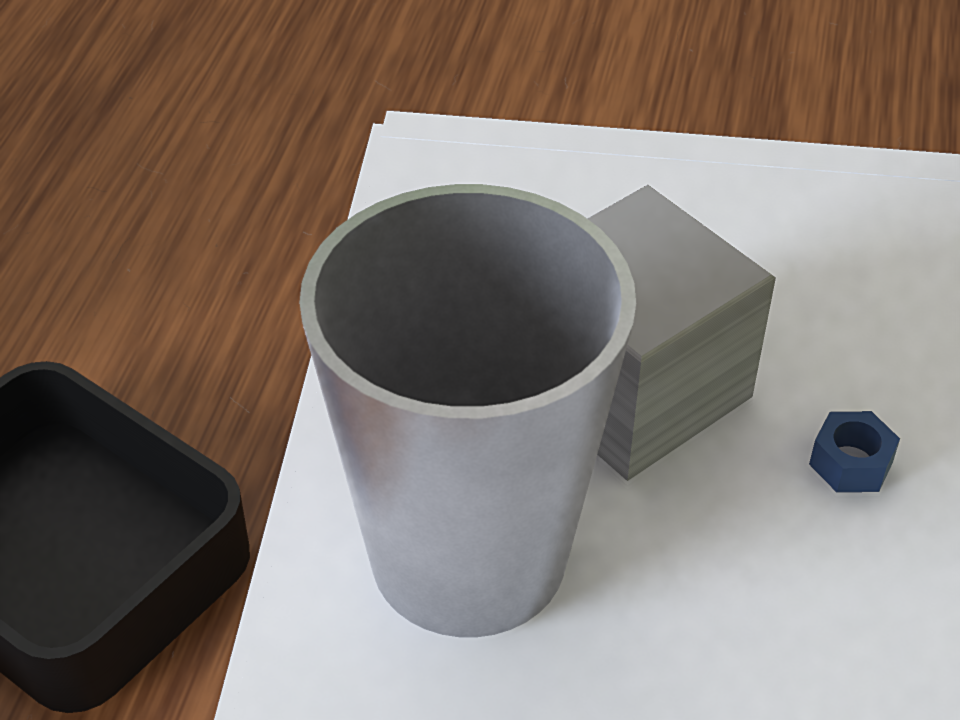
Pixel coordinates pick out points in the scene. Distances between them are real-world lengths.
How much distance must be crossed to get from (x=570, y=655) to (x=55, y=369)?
607 millimetres

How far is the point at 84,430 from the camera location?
0.94 meters

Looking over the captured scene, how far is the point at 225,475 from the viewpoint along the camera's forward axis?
853 millimetres

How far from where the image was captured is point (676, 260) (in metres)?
0.39

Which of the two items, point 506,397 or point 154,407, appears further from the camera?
point 154,407

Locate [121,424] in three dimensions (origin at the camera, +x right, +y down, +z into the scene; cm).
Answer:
(-20.7, 3.7, 89.5)

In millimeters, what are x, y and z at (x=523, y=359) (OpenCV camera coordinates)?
(10, 0, 370)

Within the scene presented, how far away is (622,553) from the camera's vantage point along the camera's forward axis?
0.39 metres

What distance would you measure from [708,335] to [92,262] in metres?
0.74

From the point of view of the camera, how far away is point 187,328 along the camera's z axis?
39.52 inches

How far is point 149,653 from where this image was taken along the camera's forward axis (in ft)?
2.71

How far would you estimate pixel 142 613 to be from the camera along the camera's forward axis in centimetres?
80.2

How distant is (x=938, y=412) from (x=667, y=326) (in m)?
0.09

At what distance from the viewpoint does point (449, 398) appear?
1.253ft

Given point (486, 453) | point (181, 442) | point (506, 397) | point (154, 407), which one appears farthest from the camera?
point (154, 407)

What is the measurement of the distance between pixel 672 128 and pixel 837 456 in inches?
30.64

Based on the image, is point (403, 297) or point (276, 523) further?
point (276, 523)
